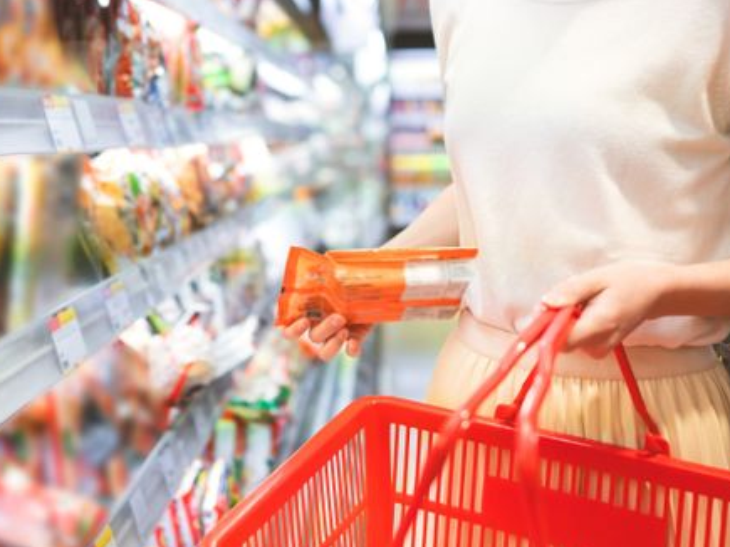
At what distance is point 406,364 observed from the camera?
185 inches

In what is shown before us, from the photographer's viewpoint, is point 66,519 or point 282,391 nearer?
point 66,519

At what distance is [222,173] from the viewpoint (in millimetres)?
2452

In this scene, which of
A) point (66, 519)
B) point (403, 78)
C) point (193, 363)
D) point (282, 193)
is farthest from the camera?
point (403, 78)

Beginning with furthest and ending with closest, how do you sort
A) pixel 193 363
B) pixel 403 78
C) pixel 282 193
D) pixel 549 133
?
pixel 403 78
pixel 282 193
pixel 193 363
pixel 549 133

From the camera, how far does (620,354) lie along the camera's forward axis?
0.94 m

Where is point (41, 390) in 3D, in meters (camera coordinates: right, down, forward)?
(-0.40, 0.15, 1.03)

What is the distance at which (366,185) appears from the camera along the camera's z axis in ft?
22.5

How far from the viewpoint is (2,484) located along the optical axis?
1.11 meters

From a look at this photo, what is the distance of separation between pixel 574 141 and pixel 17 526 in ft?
2.81

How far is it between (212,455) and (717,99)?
162 cm

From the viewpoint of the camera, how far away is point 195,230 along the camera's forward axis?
2.11 meters

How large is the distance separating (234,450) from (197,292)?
0.46 meters

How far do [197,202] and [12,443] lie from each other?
3.44ft

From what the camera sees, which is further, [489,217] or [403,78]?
[403,78]

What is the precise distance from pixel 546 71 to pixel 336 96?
4718 millimetres

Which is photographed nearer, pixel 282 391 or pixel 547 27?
pixel 547 27

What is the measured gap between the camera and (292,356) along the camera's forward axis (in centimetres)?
298

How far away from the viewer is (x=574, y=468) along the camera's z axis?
102 centimetres

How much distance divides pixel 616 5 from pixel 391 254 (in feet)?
1.25

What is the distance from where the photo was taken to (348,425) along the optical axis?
1.03 m

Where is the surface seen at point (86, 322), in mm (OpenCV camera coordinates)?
(-425, 75, 1266)

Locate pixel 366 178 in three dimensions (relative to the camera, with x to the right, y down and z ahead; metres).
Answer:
(0.01, -0.76, 6.83)
